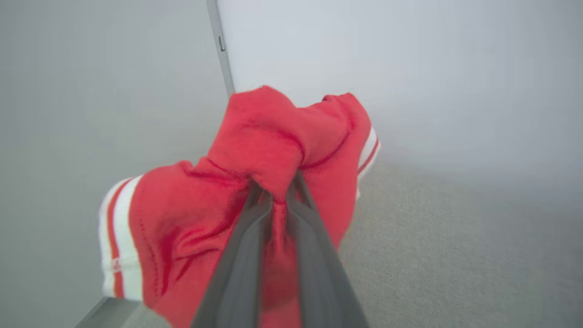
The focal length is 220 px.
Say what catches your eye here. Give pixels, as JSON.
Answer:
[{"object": "garment", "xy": [273, 136]}]

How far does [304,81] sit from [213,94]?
0.238m

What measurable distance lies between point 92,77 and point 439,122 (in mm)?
629

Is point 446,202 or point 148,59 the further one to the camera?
point 148,59

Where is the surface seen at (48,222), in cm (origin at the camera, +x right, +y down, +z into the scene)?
(-40.4, 10.9, 35.0)

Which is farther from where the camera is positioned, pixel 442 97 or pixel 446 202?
pixel 442 97

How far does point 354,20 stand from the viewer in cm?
41.4

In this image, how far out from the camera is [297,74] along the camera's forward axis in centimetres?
54.3

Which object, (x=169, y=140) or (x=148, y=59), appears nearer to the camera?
(x=148, y=59)

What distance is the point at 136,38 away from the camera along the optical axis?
37.9cm

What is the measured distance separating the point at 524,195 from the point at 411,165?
8.81 inches

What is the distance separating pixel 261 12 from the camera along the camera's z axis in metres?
0.494

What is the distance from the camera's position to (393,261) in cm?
26.4

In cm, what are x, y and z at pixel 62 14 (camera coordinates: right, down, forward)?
(-31.6, -19.8, 28.6)

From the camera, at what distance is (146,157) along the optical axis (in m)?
0.472

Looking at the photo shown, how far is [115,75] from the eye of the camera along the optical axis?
372mm

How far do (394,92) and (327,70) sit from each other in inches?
5.95

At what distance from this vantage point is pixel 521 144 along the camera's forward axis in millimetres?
391
